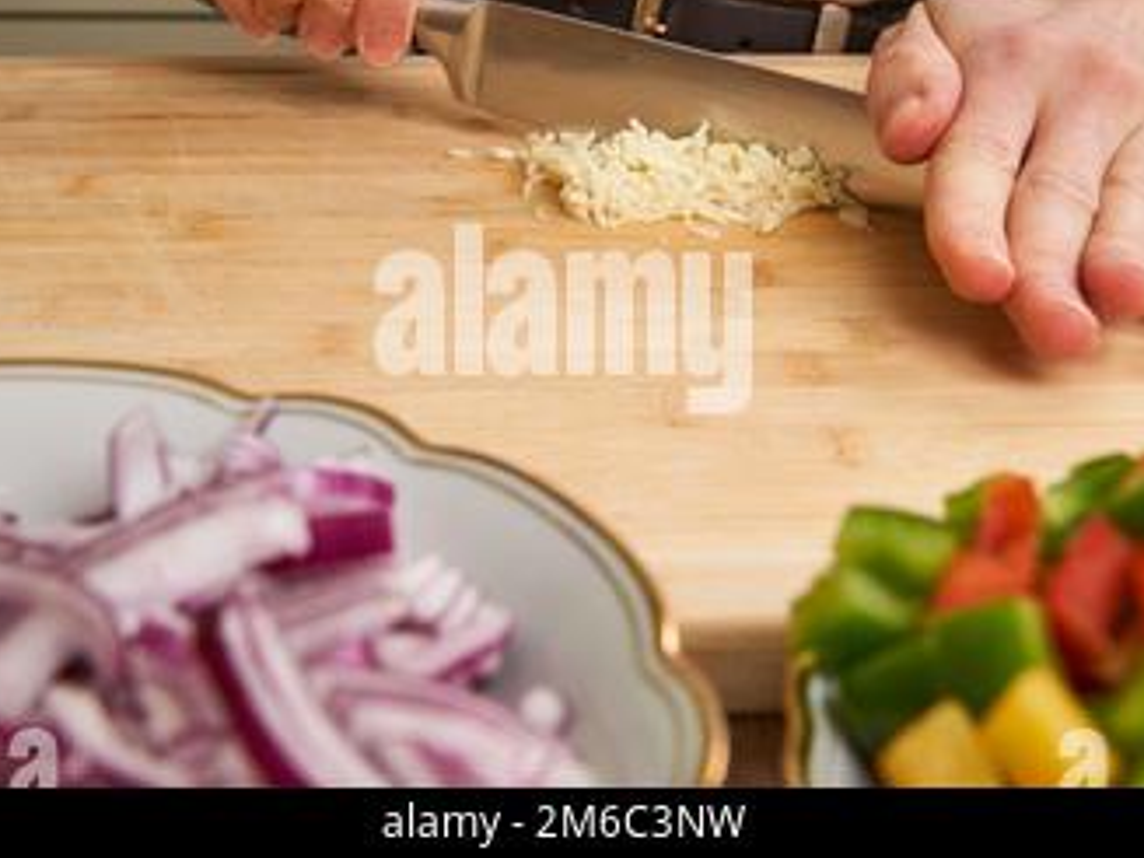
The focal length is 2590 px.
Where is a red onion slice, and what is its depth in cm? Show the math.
Pixel: (281, 705)
Opposite edges: (222, 611), (337, 786)
Span in pixels = √((337 - 222)² + (786 - 611)²) = 209 px
Actual span ≈ 4.3 cm
Distance = focal length × actual span / span in pixels = 2590 × 4.3 / 209 = 53.3 cm
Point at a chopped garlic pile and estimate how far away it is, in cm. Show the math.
Pixel: (680, 180)
Opposite edges: (512, 155), (862, 208)
Span in pixels = √((862 - 512)² + (208 - 155)²) = 354 px
Actual span ≈ 11.8 cm
Distance = focal length × actual span / span in pixels = 2590 × 11.8 / 354 = 86.3 cm
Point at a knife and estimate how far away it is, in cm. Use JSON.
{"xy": [603, 78], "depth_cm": 91.0}
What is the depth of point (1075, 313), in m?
0.747
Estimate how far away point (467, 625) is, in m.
0.573
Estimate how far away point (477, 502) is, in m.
0.602
